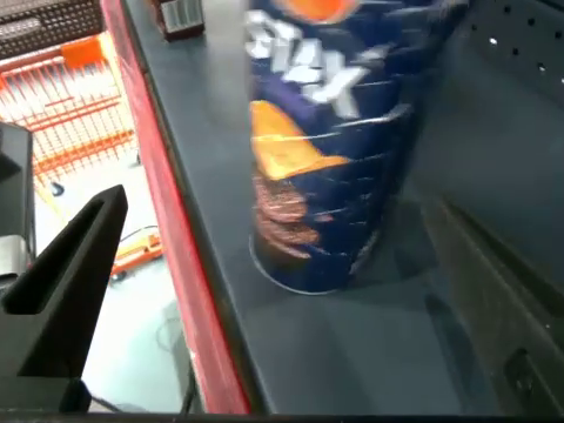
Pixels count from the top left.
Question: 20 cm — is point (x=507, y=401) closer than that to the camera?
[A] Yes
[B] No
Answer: [A] Yes

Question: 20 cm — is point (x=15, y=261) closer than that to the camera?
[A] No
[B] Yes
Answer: [A] No

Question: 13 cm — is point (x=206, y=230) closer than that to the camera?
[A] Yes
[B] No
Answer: [B] No

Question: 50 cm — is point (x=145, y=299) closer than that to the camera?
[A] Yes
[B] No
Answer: [B] No

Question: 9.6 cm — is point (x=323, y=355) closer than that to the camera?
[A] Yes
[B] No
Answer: [B] No

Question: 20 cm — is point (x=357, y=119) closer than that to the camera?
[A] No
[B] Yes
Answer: [B] Yes

